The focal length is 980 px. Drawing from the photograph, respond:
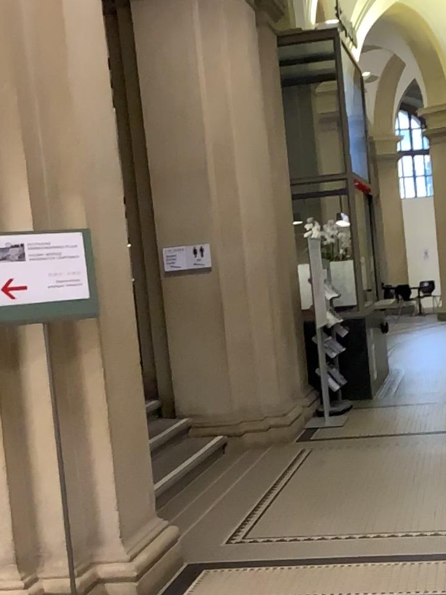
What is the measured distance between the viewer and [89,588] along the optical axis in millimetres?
4642

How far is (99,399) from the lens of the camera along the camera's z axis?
4669mm

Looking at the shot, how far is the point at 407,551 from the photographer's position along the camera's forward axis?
15.8 ft

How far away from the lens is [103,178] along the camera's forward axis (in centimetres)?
493

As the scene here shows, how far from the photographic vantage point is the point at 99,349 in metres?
4.73

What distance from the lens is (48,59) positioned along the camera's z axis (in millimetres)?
4777

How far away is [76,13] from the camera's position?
4.94 metres
